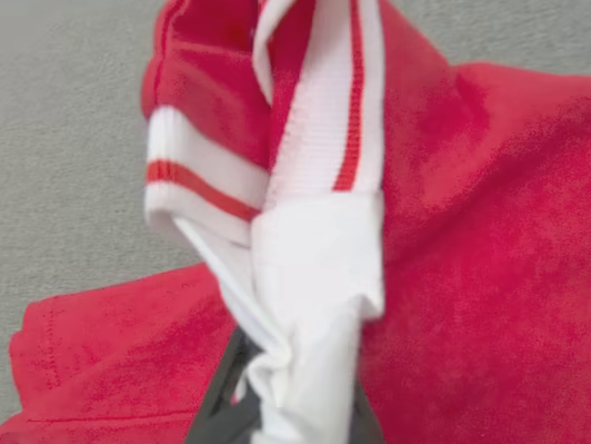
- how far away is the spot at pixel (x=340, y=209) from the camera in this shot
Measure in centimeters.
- about 9.2 cm
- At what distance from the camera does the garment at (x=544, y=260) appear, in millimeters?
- about 172 mm
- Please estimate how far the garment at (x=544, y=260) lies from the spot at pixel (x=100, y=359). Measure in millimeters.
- about 182 mm
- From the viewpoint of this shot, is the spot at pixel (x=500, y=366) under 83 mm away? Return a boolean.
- false
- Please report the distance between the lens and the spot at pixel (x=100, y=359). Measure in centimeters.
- about 23.4 cm
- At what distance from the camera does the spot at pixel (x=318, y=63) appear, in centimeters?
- about 9.6 cm
